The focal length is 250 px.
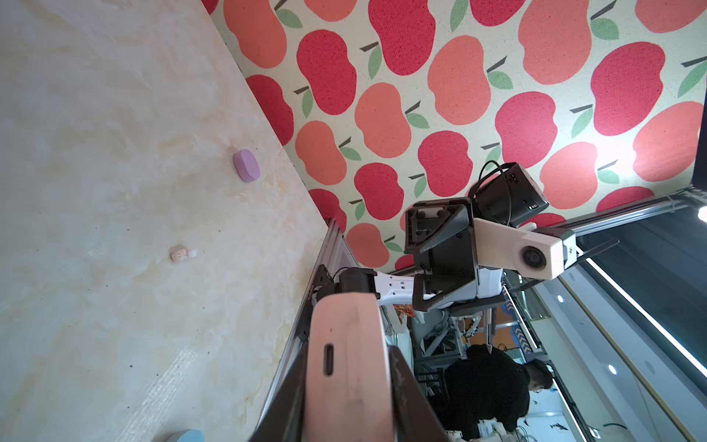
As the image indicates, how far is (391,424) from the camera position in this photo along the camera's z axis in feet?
0.223

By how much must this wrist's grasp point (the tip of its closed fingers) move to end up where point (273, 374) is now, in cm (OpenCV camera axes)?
(-12.4, 19.4, 31.4)

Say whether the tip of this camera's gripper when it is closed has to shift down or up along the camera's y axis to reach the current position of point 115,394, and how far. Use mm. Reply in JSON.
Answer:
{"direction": "down", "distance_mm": 108}

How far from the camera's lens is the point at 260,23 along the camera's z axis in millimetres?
619

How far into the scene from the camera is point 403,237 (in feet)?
2.747

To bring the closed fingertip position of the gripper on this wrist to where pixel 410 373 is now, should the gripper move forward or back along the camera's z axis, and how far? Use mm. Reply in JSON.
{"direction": "back", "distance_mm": 18}

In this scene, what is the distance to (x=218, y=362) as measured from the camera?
332mm

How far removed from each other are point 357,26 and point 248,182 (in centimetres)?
43.4

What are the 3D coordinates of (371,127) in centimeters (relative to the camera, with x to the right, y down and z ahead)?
(6.3, -23.1, 69.1)

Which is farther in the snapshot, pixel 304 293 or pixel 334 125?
pixel 334 125

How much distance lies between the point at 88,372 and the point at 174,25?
1.723ft

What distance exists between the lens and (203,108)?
18.06 inches

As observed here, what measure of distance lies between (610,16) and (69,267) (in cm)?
96.9

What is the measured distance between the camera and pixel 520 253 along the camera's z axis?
0.801ft

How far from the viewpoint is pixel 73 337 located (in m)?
0.222

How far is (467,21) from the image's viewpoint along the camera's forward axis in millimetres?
557

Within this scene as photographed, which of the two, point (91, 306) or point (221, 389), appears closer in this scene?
point (91, 306)

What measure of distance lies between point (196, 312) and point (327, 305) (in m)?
0.321

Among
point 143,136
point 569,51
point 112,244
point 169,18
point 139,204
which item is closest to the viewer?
point 112,244

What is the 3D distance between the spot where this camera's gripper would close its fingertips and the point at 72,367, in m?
0.281

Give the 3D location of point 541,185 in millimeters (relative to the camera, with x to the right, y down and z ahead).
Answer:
(540, -81, 694)

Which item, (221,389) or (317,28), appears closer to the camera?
(221,389)

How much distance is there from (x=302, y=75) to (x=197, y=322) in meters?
0.589

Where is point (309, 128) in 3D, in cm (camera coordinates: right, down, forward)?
(-11.5, -23.8, 71.8)

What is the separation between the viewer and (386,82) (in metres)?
0.635

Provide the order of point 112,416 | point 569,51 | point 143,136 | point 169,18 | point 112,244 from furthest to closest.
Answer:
point 569,51 > point 169,18 > point 143,136 > point 112,244 > point 112,416

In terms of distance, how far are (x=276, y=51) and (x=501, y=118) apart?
0.602m
